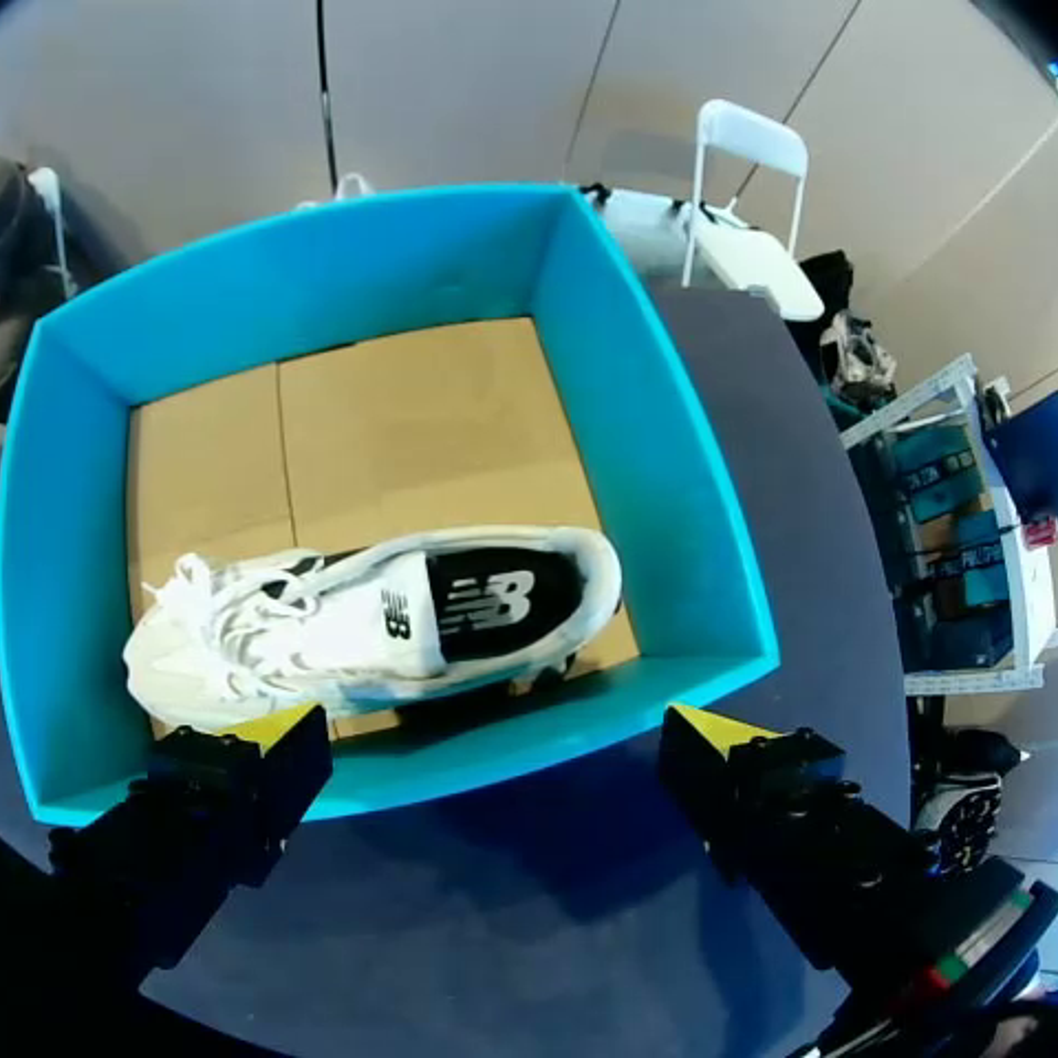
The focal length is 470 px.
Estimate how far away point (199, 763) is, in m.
0.064
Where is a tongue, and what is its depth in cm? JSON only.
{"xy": [373, 627], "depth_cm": 19.0}
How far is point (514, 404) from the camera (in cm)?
33.6
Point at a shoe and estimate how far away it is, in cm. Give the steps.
Pixel: (428, 616)
Endpoints: (365, 549), (381, 709)
Size in pixels = sqrt((381 - 365)**2 + (709 - 549)**2) = 161 px
Physical size ~ 7.0 cm
Depth = focal length * physical size / size in pixels = 470 * 7.0 / 161 = 20.4 cm
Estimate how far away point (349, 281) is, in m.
0.264
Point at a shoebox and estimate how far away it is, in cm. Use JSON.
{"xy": [360, 373], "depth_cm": 32.5}
